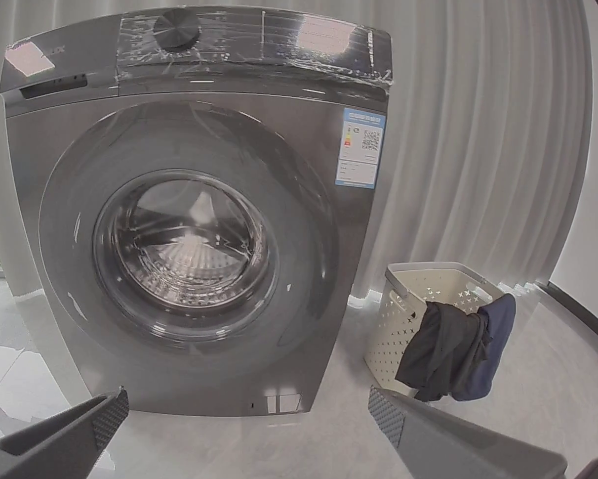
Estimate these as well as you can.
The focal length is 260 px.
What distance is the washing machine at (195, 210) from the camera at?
14.6 inches
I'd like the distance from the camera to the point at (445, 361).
21.5 inches
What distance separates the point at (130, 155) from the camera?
11.8 inches
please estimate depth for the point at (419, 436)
2.6 inches
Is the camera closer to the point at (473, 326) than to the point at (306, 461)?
nope
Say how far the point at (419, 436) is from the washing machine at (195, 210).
14.8 inches
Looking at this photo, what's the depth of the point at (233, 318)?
17.3 inches
